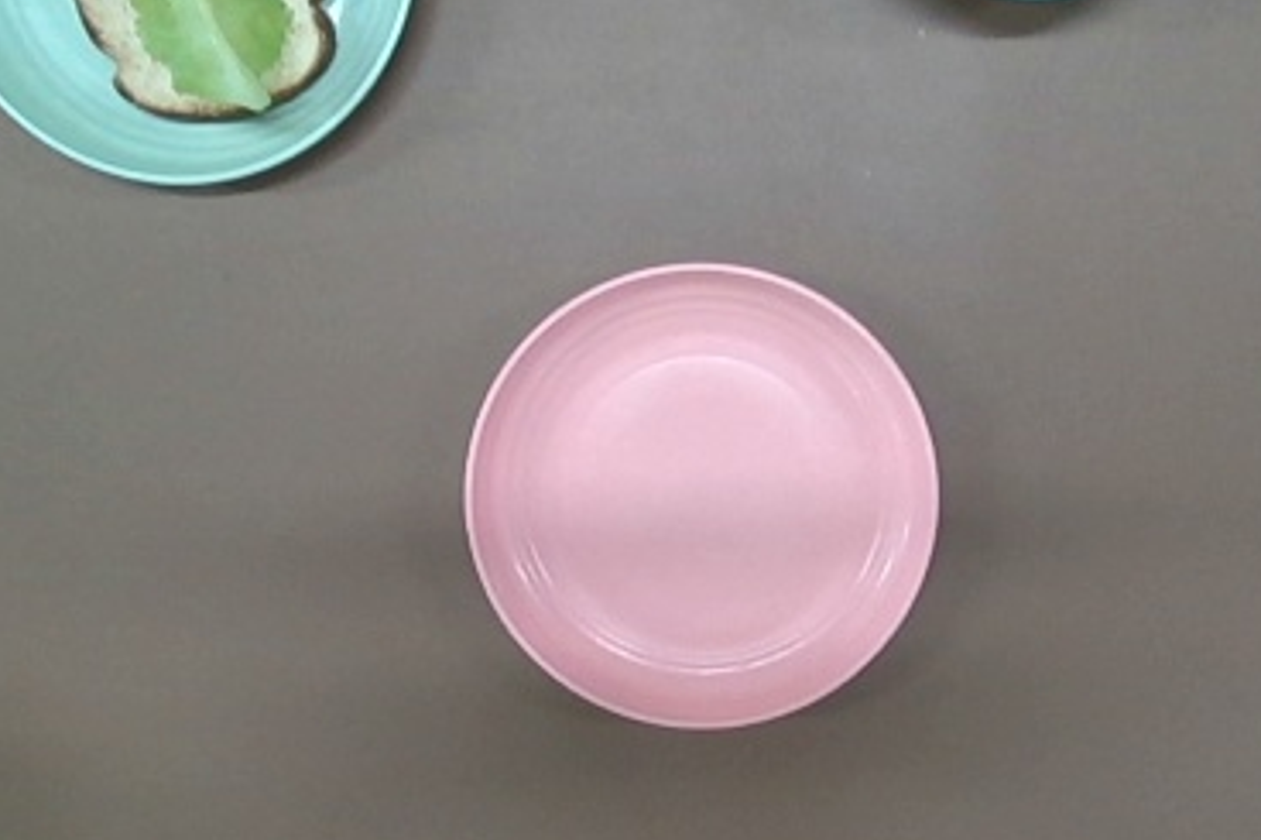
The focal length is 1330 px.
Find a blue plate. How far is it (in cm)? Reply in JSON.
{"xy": [15, 32], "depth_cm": 54.3}
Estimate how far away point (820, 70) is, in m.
0.553
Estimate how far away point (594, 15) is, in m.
0.551
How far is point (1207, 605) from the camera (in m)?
0.582
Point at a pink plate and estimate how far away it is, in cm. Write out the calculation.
Position in the image: (700, 454)
Opposite edges: (467, 495), (937, 495)
Apparent span = 937 - 467 = 470 px
Real span: about 19.5 cm
Depth = focal length * real span / apparent span = 1330 * 19.5 / 470 = 55.2 cm
